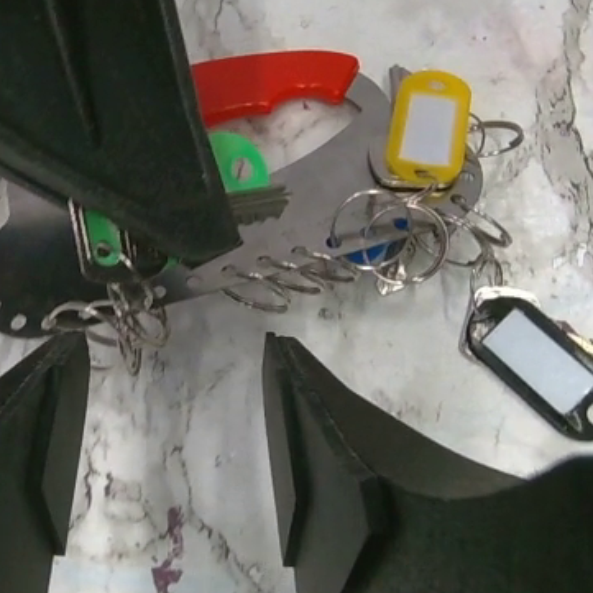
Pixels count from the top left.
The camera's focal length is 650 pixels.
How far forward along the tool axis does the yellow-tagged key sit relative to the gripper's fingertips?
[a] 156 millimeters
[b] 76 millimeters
b
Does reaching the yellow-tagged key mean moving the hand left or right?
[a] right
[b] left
a
